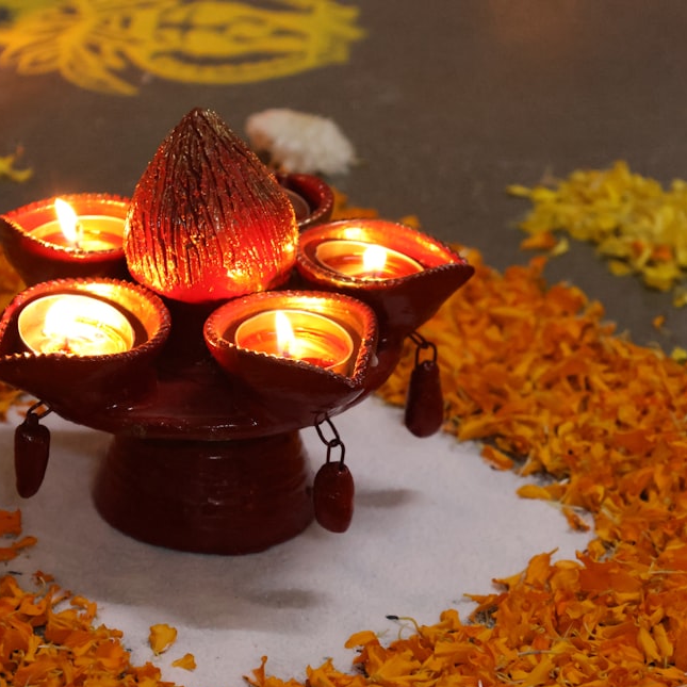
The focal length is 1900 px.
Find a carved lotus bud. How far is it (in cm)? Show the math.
Position in the image: (209, 217)
Opposite edges: (187, 115), (226, 298)
Size in the image = √((226 - 187)² + (298 - 115)²) = 187 px
Real size ≈ 5.9 cm
Distance = focal length × real size / size in the image = 1900 × 5.9 / 187 = 59.9 cm
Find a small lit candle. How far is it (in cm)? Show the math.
Position in the image: (297, 338)
Opposite edges: (239, 326), (353, 348)
Size in the image = √((353 - 239)² + (348 - 326)²) = 116 px
Real size ≈ 3.7 cm
Distance = focal length × real size / size in the image = 1900 × 3.7 / 116 = 60.6 cm
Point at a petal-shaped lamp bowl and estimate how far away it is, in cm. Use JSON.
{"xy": [91, 369], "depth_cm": 56.4}
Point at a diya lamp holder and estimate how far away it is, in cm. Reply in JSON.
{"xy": [213, 339], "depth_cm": 57.7}
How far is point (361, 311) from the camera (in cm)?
60.0
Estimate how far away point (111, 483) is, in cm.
64.7
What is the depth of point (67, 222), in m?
0.641
